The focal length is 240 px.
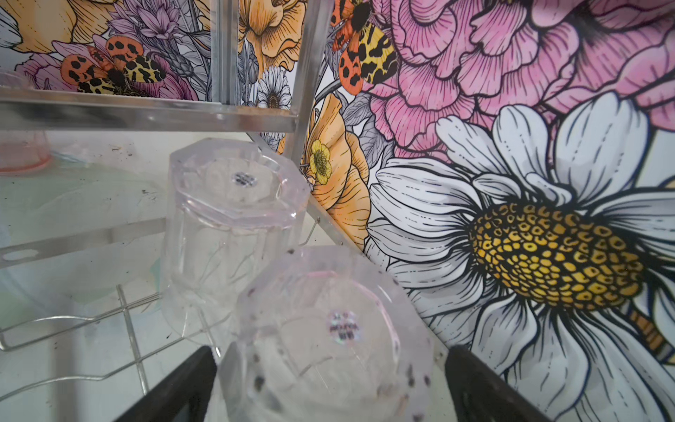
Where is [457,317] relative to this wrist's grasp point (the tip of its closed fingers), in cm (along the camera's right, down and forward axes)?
(13.9, 4.5, 16.2)

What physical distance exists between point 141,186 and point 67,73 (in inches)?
13.10

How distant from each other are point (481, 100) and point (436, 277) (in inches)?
6.64

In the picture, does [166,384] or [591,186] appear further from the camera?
[591,186]

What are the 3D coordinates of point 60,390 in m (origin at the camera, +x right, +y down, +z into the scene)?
(-0.170, 0.097, 0.148)

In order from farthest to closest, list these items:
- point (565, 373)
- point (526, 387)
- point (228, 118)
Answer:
point (526, 387) > point (565, 373) > point (228, 118)

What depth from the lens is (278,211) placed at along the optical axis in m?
0.112

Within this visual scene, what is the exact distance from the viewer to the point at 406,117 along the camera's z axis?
253mm

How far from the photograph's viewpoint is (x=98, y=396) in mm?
151

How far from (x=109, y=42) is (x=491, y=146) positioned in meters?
0.622

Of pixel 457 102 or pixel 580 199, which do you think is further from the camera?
pixel 457 102

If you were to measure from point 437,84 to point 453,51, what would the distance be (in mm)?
25

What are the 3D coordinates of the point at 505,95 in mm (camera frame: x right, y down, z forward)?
(138, -95, 187)

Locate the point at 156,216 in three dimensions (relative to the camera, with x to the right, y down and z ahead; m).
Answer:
(-0.194, -0.008, 0.262)

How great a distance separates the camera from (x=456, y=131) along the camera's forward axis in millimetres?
219

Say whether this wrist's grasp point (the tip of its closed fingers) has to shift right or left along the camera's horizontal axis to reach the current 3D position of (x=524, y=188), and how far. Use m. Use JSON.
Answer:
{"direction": "right", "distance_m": 0.157}

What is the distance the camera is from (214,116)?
0.474 feet

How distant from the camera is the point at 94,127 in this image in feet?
0.370

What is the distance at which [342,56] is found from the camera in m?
0.301

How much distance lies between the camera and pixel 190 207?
10.4 centimetres

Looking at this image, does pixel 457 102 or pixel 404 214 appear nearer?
pixel 457 102

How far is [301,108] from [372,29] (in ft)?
0.538

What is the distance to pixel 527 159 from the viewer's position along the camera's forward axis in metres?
0.185

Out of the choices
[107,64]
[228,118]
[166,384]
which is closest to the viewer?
[166,384]

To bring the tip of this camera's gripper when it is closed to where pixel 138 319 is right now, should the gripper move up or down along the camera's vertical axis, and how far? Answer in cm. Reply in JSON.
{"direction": "down", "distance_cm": 2.1}

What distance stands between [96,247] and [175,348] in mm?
125

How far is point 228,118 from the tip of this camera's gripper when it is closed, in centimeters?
14.1
